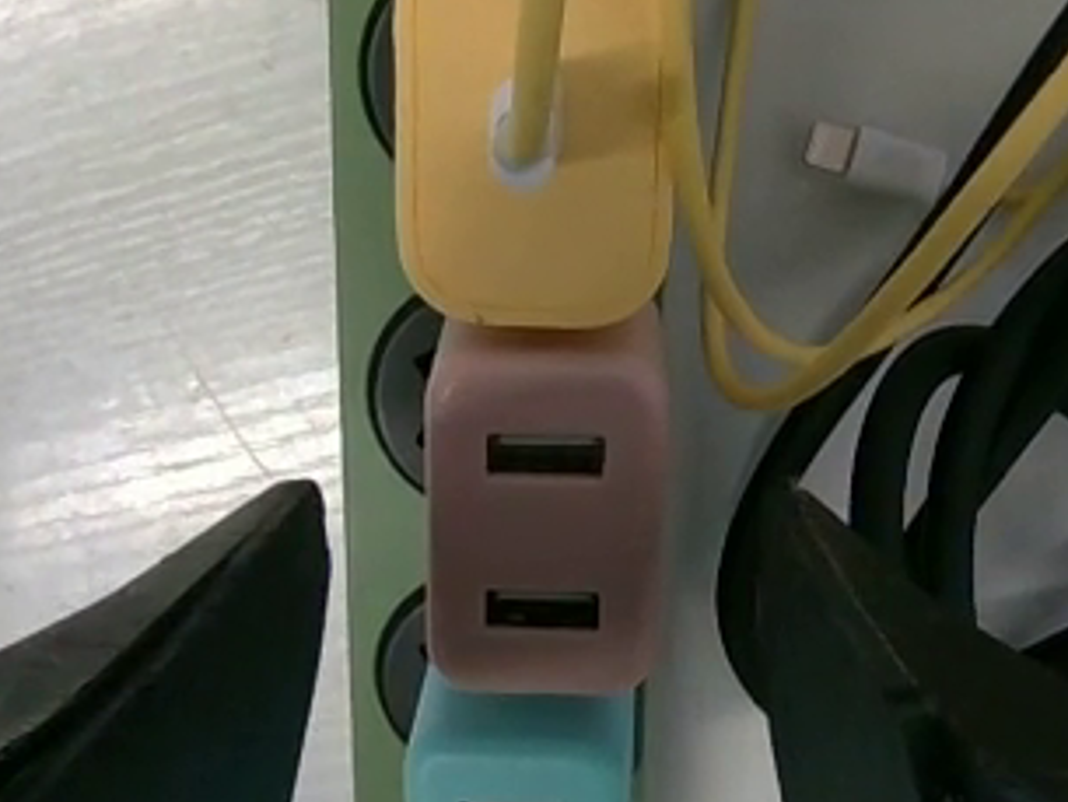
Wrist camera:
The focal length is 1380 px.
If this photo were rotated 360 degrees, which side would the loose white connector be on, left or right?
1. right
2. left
1. right
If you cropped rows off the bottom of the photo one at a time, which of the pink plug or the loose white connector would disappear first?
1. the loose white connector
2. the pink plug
2. the pink plug
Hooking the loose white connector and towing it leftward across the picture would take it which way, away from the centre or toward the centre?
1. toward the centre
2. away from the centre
1. toward the centre
